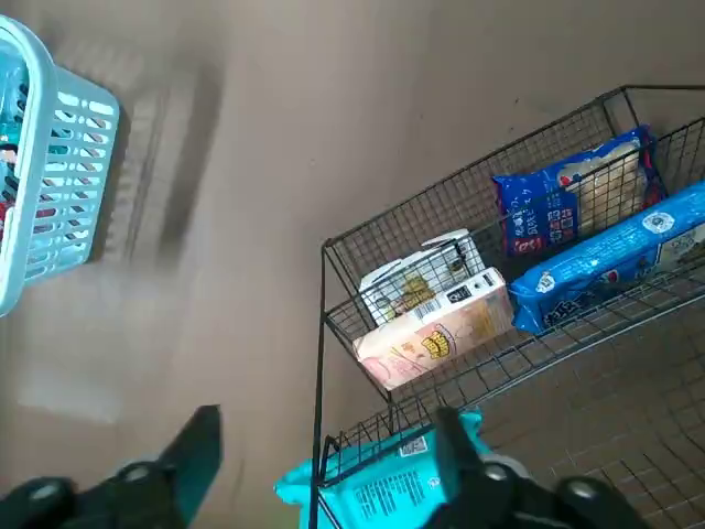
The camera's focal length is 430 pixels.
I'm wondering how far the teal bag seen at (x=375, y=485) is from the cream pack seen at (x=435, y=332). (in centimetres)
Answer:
19.7 centimetres.
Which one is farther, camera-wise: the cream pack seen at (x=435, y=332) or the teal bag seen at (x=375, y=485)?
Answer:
The cream pack.
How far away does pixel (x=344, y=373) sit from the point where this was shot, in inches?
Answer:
24.6 inches.
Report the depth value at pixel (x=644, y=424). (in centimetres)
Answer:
59.6 centimetres.
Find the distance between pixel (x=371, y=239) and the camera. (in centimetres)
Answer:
58.5 centimetres.
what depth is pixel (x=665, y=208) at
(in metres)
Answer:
0.372 metres.
